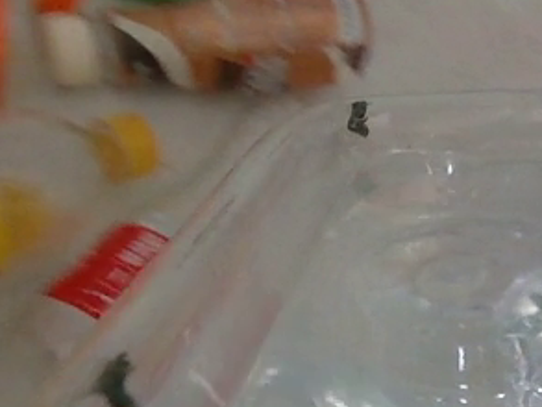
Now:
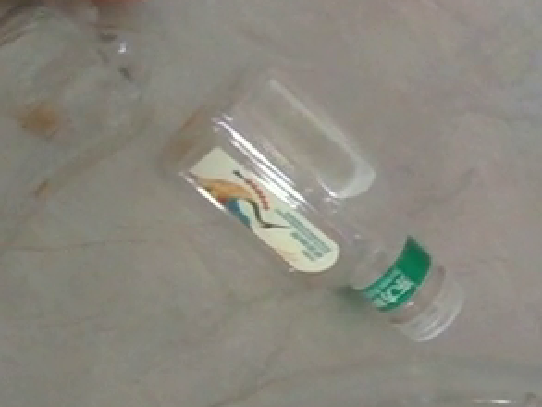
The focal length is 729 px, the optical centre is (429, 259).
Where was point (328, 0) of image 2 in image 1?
[478, 64]
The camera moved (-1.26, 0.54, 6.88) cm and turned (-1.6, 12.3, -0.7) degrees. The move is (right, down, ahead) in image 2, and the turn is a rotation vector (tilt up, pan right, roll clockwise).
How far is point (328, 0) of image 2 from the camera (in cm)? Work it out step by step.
Match in image 1: (478, 64)
Lens distortion: small
Corrected for the turn = (478, 64) rotated by (1.6, -12.3, 0.7) degrees = (323, 40)
Disparity in y = 40 - 0 = 40 px
Pixels from centre = 40 - 259 = -219 px
Depth = (focal length · move down - pixels from centre · move ahead) / disparity = (729 · 0.54 - (-219) · 6.88) / 40 = (393.66 - (-1506.72)) / 40 = 1900.38 / 40 = 47.5 cm
